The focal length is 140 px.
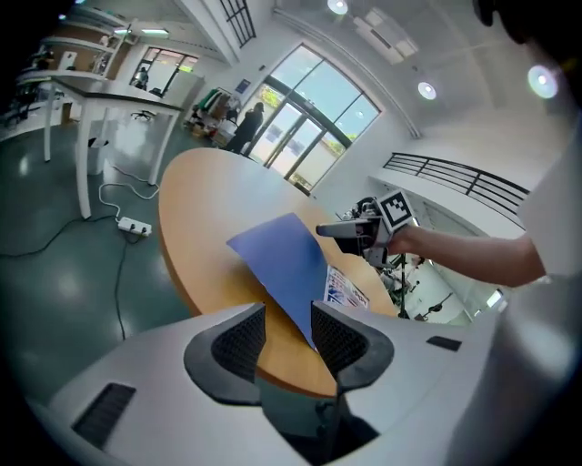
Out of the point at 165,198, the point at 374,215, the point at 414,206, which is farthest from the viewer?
the point at 414,206

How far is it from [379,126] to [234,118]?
166.21 inches

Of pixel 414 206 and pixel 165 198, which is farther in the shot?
pixel 414 206

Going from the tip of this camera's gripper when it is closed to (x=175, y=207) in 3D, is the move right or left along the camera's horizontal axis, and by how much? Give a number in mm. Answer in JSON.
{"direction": "left", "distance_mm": 163}

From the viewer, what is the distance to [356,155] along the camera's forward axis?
361.1 centimetres

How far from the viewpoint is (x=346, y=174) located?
3923 millimetres

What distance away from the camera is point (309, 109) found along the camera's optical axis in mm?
3111

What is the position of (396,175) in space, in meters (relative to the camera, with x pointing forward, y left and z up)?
(2.939, -2.856, 1.650)

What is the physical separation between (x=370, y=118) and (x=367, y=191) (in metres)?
2.391

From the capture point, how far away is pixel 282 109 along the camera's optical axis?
315.0cm

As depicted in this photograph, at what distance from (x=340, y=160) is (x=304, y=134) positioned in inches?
53.58

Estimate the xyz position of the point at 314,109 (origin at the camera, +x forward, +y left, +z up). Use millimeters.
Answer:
(3104, -732, 3693)

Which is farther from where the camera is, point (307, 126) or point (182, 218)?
point (307, 126)

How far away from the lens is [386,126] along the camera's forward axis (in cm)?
305.3

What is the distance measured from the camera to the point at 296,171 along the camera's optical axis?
4160 millimetres

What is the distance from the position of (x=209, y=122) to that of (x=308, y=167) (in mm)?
3198

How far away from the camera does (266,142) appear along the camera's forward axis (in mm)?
3672

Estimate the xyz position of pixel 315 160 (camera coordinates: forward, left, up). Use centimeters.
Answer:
(396.6, -82.6, 241.0)

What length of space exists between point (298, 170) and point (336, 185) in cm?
131.0

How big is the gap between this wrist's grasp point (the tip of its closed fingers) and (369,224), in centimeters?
21.1

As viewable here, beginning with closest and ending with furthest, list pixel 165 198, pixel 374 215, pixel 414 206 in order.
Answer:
1. pixel 165 198
2. pixel 374 215
3. pixel 414 206

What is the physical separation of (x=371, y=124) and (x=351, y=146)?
102.4 centimetres

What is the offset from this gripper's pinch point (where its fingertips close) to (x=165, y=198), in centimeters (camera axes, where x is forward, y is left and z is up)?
(4.0, 18.1, 10.7)

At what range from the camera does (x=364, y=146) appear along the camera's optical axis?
11.321ft

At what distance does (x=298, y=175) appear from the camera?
13.834ft

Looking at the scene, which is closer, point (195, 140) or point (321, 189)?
point (195, 140)
